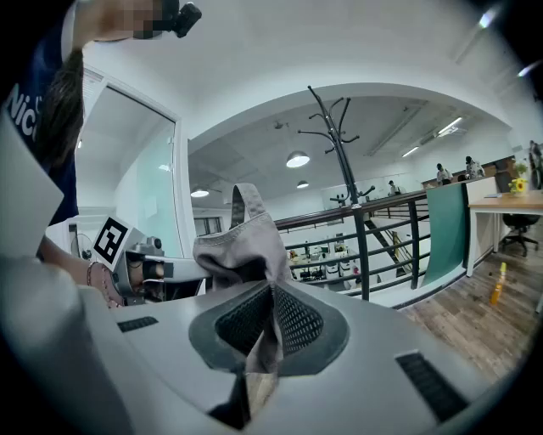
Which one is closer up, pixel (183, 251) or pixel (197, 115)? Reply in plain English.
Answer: Of pixel (183, 251) and pixel (197, 115), the shallower in depth is pixel (183, 251).
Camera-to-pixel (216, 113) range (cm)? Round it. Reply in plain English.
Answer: The distance between the lens and pixel (216, 113) is 110 centimetres.
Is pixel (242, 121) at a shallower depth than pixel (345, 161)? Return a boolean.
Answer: False
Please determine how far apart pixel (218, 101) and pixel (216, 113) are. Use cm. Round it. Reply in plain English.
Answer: Going straight from pixel (218, 101) to pixel (216, 113) covers 17 centimetres.
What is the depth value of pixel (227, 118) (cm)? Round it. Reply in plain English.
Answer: Pixel (227, 118) is at a depth of 108 centimetres.
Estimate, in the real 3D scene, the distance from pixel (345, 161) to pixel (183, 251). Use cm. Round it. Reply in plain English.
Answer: The segment joining pixel (345, 161) and pixel (183, 251) has a length of 139 centimetres.
